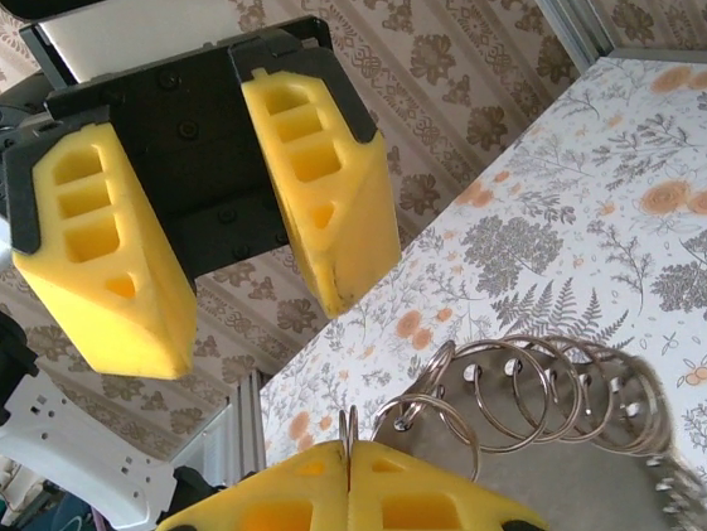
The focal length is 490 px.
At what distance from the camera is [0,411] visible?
0.370 metres

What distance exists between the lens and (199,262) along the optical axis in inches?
6.51

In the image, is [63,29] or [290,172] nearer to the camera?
[290,172]

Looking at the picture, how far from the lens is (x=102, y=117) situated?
12.7 centimetres

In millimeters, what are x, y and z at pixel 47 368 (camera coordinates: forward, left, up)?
(763, 489, -165)

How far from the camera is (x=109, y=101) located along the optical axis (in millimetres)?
134

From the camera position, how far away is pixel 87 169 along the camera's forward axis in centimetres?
11.9

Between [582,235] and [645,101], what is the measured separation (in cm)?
19.2

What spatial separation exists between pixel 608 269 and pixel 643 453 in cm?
18.2

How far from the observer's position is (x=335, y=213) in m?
0.100

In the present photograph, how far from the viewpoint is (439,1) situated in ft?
2.208

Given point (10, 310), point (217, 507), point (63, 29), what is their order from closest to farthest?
point (217, 507) → point (63, 29) → point (10, 310)

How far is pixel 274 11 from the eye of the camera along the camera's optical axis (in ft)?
2.078

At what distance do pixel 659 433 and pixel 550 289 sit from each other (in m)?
0.182

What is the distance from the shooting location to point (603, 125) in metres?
0.595

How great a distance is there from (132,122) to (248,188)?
0.131 ft

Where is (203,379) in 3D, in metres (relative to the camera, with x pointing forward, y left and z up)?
(0.838, 0.259, -0.196)

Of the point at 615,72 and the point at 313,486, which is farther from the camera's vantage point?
the point at 615,72

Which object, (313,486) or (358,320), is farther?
(358,320)

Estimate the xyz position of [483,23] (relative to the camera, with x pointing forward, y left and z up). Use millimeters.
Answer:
(698, -181, 338)

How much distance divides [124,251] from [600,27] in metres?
0.790

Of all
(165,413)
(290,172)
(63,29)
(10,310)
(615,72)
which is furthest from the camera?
(165,413)

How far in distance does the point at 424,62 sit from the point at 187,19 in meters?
0.613
